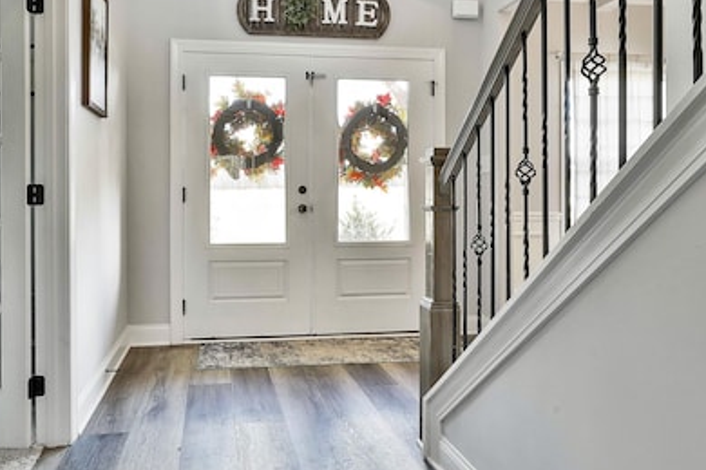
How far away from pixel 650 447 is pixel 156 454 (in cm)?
170

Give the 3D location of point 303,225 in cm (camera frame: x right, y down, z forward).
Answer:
(-36, -7, 387)

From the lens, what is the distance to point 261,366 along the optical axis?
3.32 meters

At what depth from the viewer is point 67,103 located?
2.07 m

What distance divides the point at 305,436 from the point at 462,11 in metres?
3.13

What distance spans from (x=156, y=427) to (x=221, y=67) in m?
2.34

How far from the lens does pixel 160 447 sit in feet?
7.24

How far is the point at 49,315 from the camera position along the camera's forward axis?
2.09m

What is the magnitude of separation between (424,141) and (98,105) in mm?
2264

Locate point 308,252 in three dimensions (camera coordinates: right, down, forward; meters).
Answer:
(-0.32, 0.11, 3.90)

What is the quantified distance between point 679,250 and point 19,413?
88.2 inches

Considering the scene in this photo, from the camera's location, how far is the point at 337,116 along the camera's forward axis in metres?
3.87

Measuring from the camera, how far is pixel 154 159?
3.62 meters

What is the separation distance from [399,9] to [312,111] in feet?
3.20

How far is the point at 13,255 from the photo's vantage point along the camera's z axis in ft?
6.75

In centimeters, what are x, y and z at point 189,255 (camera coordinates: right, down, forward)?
(-111, 14, 370)

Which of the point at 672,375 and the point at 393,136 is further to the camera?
the point at 393,136

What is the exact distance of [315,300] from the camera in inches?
155

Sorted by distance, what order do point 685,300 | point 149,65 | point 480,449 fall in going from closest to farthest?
point 685,300 < point 480,449 < point 149,65

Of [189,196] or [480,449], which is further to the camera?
[189,196]

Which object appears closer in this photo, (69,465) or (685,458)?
(685,458)

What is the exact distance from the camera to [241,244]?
3782 mm

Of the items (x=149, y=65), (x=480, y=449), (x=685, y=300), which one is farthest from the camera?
(x=149, y=65)
